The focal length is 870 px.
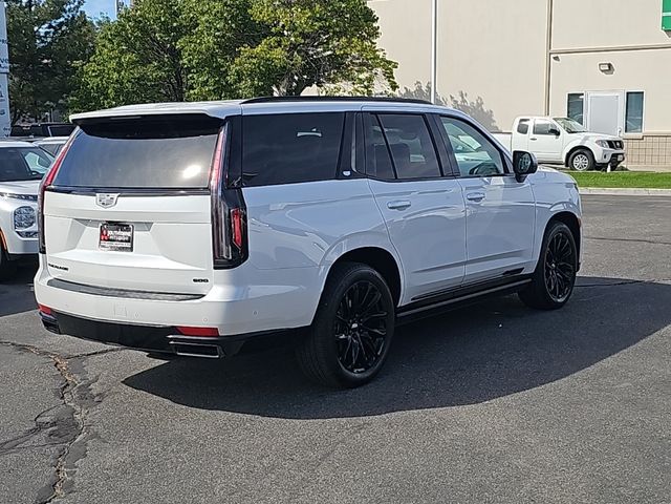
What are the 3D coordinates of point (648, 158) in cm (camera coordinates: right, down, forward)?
(1085, -325, 3011)

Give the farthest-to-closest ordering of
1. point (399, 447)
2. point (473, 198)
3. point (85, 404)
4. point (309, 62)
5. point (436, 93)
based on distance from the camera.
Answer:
1. point (436, 93)
2. point (309, 62)
3. point (473, 198)
4. point (85, 404)
5. point (399, 447)

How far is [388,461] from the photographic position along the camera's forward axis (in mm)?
4535

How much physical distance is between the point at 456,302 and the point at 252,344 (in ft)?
7.07

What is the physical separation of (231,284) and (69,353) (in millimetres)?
2552

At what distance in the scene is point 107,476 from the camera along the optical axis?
14.5ft

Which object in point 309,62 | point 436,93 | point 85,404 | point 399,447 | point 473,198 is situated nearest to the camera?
point 399,447

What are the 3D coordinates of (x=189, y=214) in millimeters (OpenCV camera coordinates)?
(-840, -214, 4988)

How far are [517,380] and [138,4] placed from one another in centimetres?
2735

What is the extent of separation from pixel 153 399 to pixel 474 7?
1125 inches

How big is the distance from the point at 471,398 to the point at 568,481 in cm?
129

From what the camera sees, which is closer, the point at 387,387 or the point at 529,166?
the point at 387,387

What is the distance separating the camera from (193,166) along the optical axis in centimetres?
513

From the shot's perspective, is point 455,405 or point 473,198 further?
point 473,198

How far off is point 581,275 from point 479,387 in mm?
4440

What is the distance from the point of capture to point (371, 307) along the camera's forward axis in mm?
5836

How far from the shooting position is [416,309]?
6371mm

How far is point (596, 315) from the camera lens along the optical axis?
304 inches

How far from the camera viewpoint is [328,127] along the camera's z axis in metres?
5.84

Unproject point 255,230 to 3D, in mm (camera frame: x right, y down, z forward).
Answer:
(-463, -124, 5016)

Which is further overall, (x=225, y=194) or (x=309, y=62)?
(x=309, y=62)

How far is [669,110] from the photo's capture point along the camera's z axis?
29.5 metres

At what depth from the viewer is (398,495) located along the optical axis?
4.14 meters
